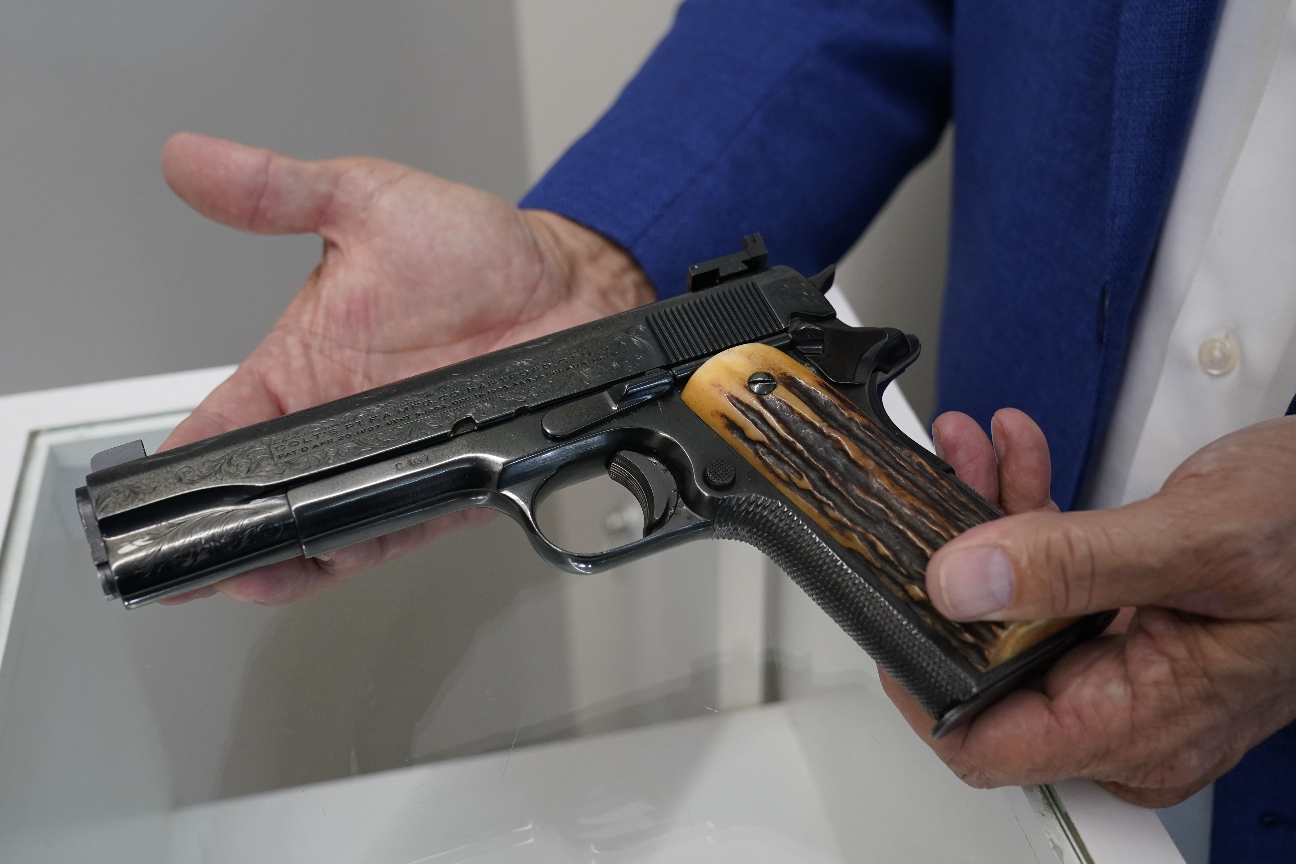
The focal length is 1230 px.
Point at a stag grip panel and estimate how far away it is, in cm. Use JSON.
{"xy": [862, 518], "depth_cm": 27.7}
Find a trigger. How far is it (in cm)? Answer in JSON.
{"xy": [646, 486], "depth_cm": 31.4}
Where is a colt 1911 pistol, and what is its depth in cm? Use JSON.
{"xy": [644, 421], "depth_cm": 31.3}
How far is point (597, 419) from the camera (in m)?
0.312
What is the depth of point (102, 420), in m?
0.392
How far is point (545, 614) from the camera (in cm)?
35.2
